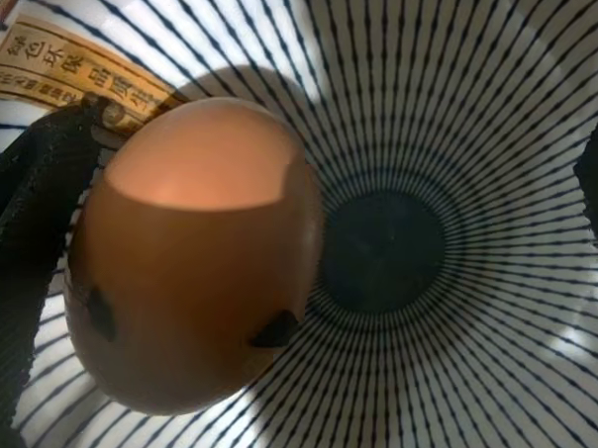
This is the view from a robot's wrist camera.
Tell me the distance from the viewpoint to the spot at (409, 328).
Roughly 16.0 cm.

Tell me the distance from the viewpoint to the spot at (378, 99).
Roughly 13.6 cm.

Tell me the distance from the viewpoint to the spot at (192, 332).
Roughly 10.0 cm.

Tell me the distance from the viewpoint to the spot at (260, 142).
Roughly 10.1 cm.

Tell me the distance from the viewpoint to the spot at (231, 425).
Roughly 15.5 cm.

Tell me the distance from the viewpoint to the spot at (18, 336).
Roughly 9.4 cm.

